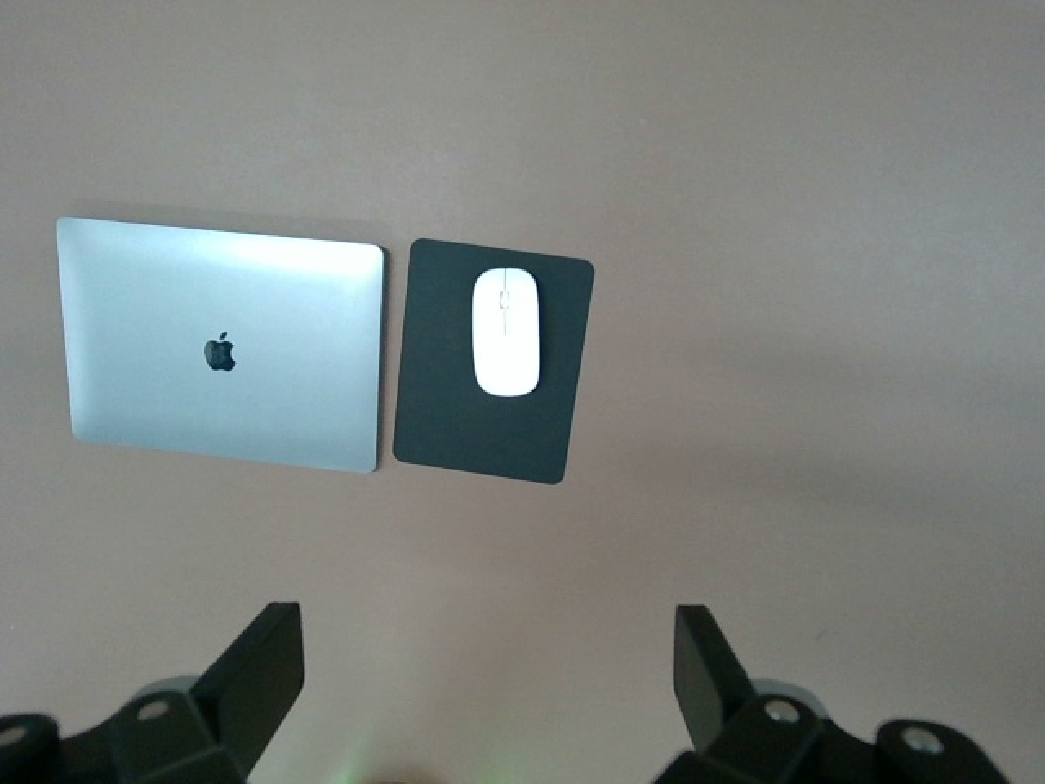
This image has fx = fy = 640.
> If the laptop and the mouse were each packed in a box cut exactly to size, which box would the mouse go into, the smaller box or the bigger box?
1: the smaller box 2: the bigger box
1: the smaller box
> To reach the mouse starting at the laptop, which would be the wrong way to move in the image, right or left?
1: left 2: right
1: left
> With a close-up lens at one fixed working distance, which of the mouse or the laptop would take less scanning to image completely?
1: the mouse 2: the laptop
1: the mouse
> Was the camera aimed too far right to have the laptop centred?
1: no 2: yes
2: yes
